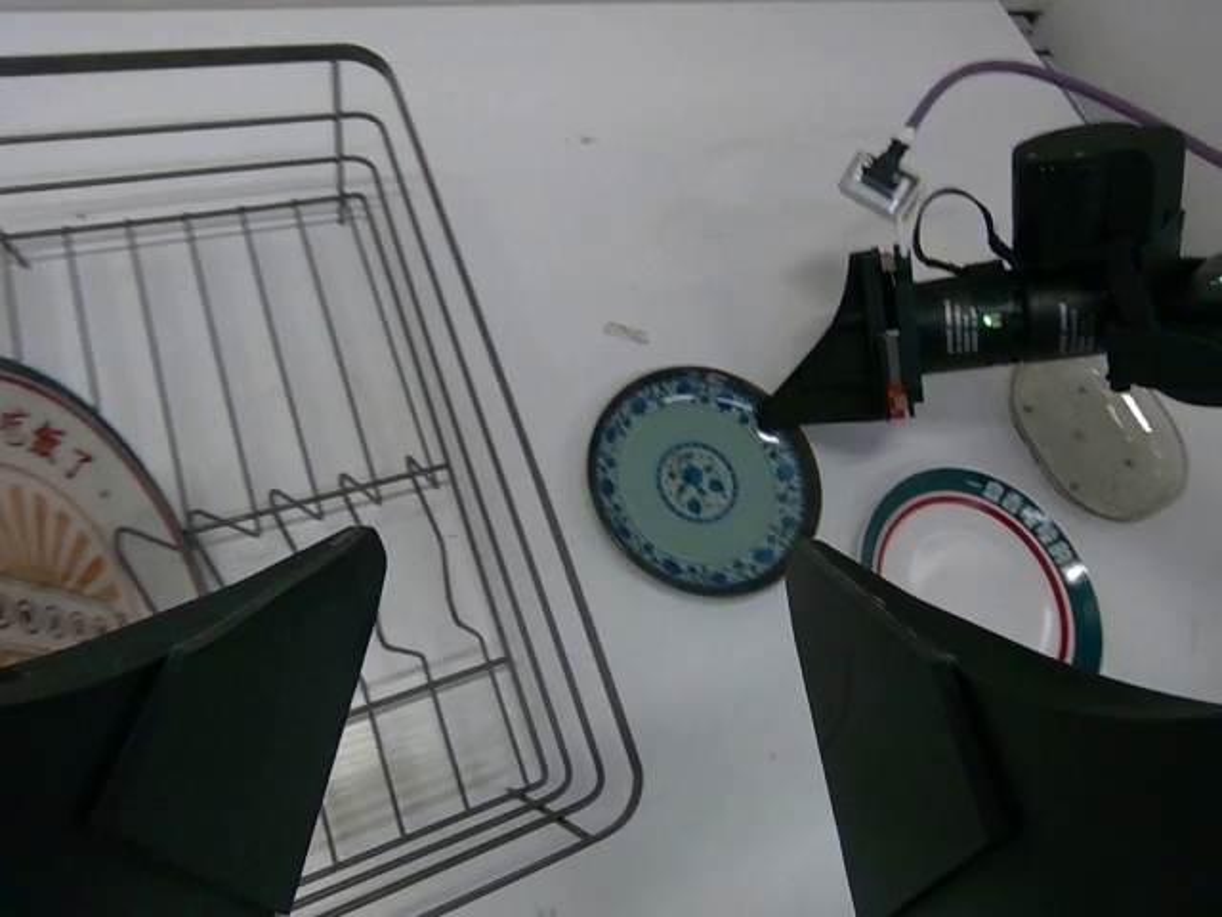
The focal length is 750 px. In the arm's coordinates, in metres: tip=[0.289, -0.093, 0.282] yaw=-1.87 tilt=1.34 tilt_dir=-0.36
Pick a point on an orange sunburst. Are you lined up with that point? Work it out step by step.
Orange sunburst: pixel (58, 518)
Spot straight below the gripper: (472, 718)
Error right in the picture ≈ -0.177 m
Error up in the picture ≈ 0.059 m
Picture right, in the arm's axes = (cos(yaw), sin(yaw)) = (cos(-1.87), sin(-1.87)) = (-0.295, -0.956)
Picture up, in the arm's axes = (-sin(yaw), cos(yaw)) = (0.956, -0.295)
Move = error right * picture right + error up * picture up = -0.177 * (-0.295, -0.956) + 0.059 * (0.956, -0.295) = (0.109, 0.152) m
New position = tip + move = (0.289, -0.093) + (0.109, 0.152) = (0.398, 0.059) m
Distance to move = sqrt(0.109^2 + 0.152^2) = 0.187 m
Lined up (within 0.02 m)? 0.187 >= 0.02, so no
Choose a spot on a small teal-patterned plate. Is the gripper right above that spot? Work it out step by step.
Small teal-patterned plate: pixel (701, 480)
Spot straight below the gripper: (472, 718)
Error right in the picture ≈ 0.129 m
Error up in the picture ≈ 0.146 m
Picture right, in the arm's axes = (cos(yaw), sin(yaw)) = (cos(-1.87), sin(-1.87)) = (-0.295, -0.956)
Picture up, in the arm's axes = (-sin(yaw), cos(yaw)) = (0.956, -0.295)
Move = error right * picture right + error up * picture up = 0.129 * (-0.295, -0.956) + 0.146 * (0.956, -0.295) = (0.102, -0.166) m
New position = tip + move = (0.289, -0.093) + (0.102, -0.166) = (0.391, -0.259) m
Distance to move = sqrt(0.102^2 + (-0.166)^2) = 0.195 m
Lined up (within 0.02 m)? 0.195 >= 0.02, so no
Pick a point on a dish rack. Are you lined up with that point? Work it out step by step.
Dish rack: pixel (442, 251)
Spot straight below the gripper: (472, 718)
Error right in the picture ≈ -0.047 m
Error up in the picture ≈ 0.290 m
Picture right, in the arm's axes = (cos(yaw), sin(yaw)) = (cos(-1.87), sin(-1.87)) = (-0.295, -0.956)
Picture up, in the arm's axes = (-sin(yaw), cos(yaw)) = (0.956, -0.295)
Move = error right * picture right + error up * picture up = -0.047 * (-0.295, -0.956) + 0.290 * (0.956, -0.295) = (0.291, -0.041) m
New position = tip + move = (0.289, -0.093) + (0.291, -0.041) = (0.580, -0.134) m
Distance to move = sqrt(0.291^2 + (-0.041)^2) = 0.294 m
Lined up (within 0.02 m)? 0.294 >= 0.02, so no
